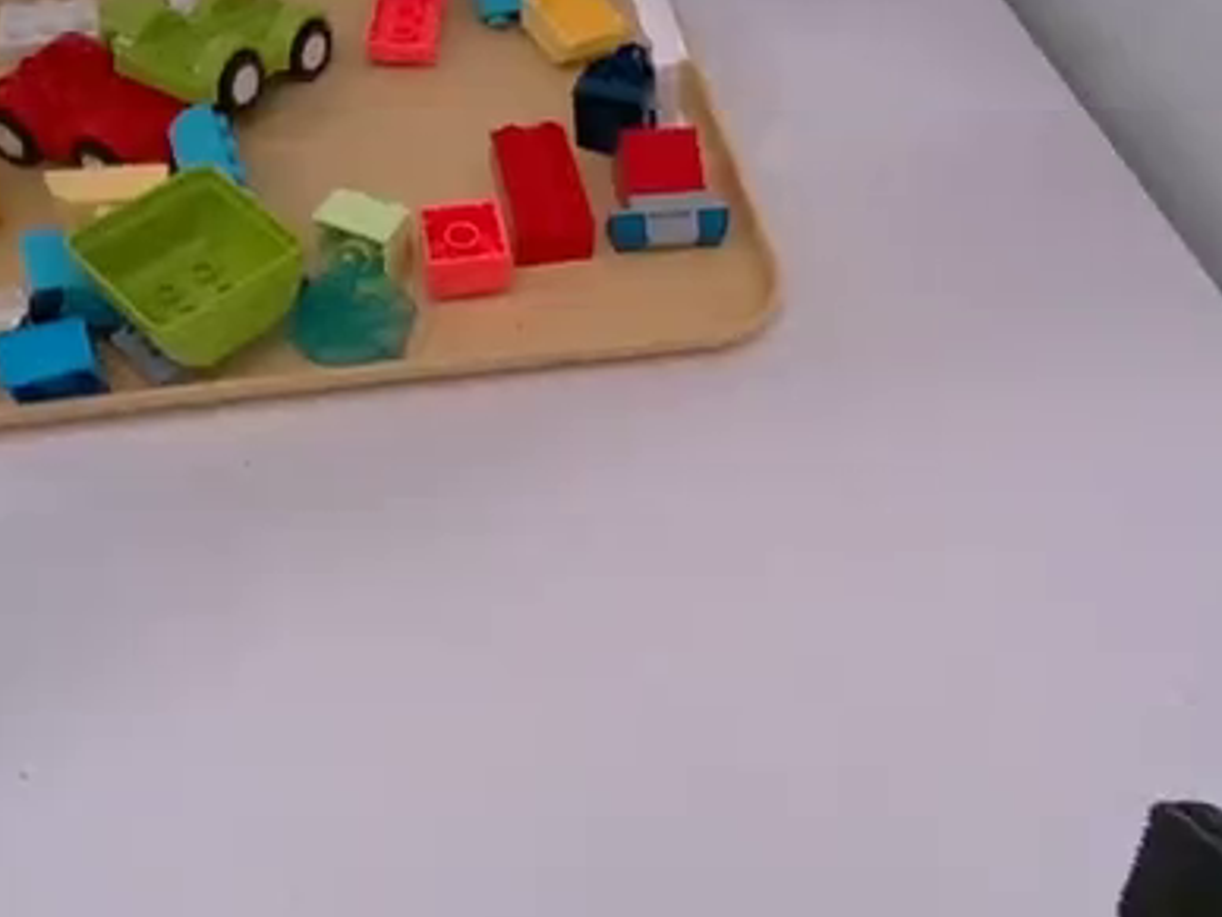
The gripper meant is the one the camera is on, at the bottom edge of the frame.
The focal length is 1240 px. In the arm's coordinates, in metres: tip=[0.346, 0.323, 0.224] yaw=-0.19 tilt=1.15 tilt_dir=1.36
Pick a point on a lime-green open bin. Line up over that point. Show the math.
Lime-green open bin: pixel (187, 263)
Spot straight below the gripper: below the image
Gap right in the image ≈ -0.128 m
Gap up in the image ≈ 0.317 m
Image right, in the arm's axes = (cos(yaw), sin(yaw)) = (cos(-0.19), sin(-0.19)) = (0.982, -0.189)
Image up, in the arm's axes = (-sin(yaw), cos(yaw)) = (0.189, 0.982)
Move = gap right · image right + gap up · image up = -0.128 · (0.982, -0.189) + 0.317 · (0.189, 0.982) = (-0.066, 0.335) m
Target = tip + move = (0.346, 0.323) + (-0.066, 0.335) = (0.280, 0.658) m
Length of the move = √((-0.066)² + 0.335²) = 0.341 m
Lined up already (within 0.02 m)? 0.341 ≥ 0.02, so no
